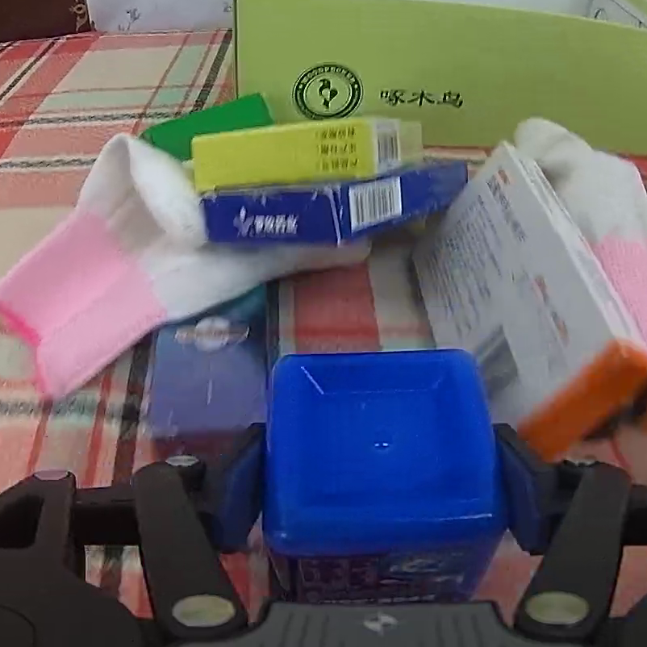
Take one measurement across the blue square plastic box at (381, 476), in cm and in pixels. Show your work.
True size ≈ 4.9 cm
Edges: (263, 477), (501, 475)
Apparent size = sqrt((501 - 263)^2 + (477 - 475)^2) = 238 px
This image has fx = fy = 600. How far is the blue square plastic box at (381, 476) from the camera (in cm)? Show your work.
Depth = focal length * true size / apparent size = 600 * 4.9 / 238 = 12.4 cm
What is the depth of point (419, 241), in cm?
26.0
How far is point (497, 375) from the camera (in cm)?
17.9
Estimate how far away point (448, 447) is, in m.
0.126
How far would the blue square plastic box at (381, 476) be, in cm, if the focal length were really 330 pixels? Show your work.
Depth = focal length * true size / apparent size = 330 * 4.9 / 238 = 6.8 cm
